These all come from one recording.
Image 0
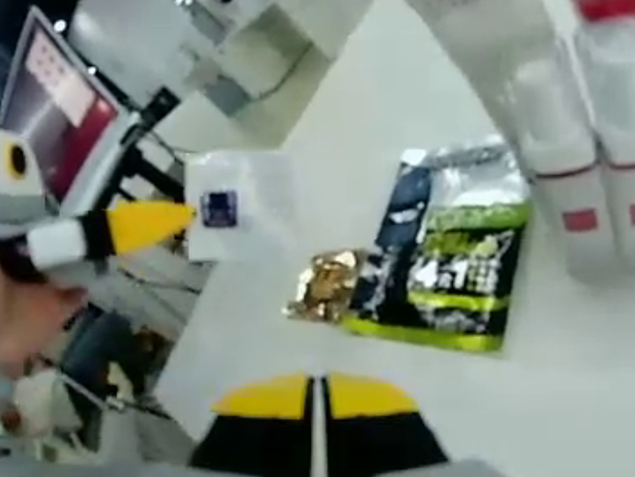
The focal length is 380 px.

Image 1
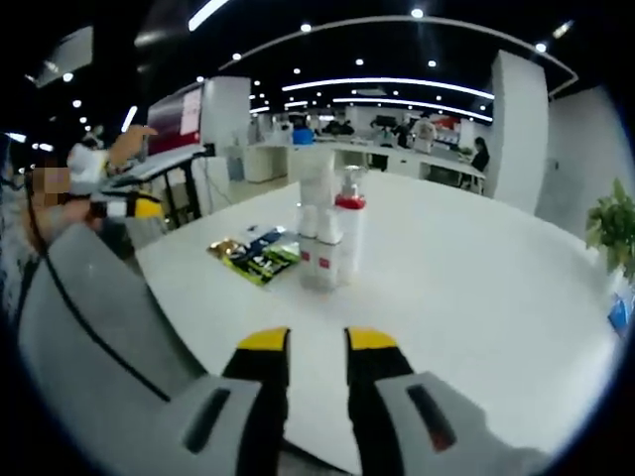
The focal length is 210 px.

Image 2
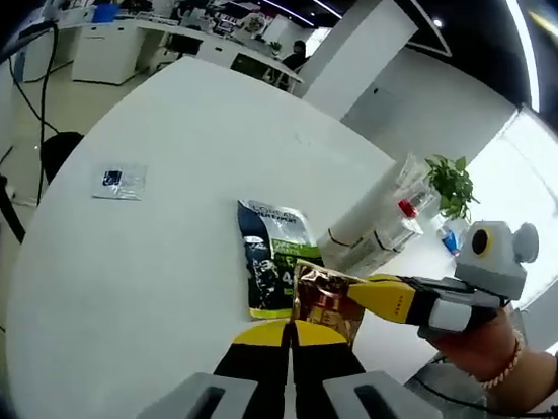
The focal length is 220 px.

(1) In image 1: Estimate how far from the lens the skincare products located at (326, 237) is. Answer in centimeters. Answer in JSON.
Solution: {"result_cm": 24.9}
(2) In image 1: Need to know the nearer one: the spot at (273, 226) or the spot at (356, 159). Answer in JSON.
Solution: {"result": "spot at (273, 226)"}
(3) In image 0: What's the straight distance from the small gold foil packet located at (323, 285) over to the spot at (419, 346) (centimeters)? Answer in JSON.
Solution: {"result_cm": 10.9}
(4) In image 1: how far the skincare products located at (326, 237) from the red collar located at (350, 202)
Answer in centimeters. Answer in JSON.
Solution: {"result_cm": 5.2}
